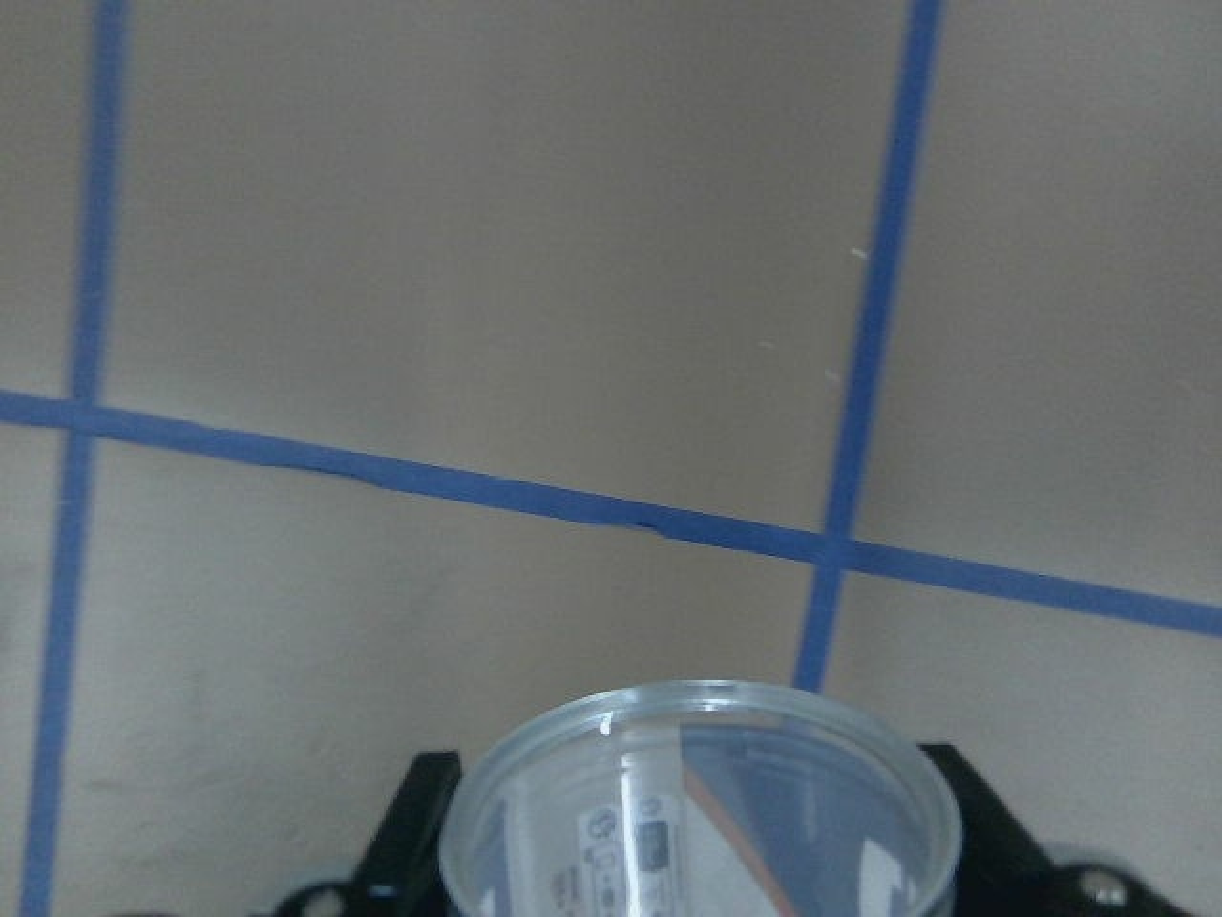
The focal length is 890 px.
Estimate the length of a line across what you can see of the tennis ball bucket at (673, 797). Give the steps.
Actual span ~ 7.6 cm
Opposite edges: (453, 798), (953, 798)
Apparent span = 953 - 453 = 500 px
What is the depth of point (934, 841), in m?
0.136
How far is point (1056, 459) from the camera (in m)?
0.282
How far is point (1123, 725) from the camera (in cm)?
29.2
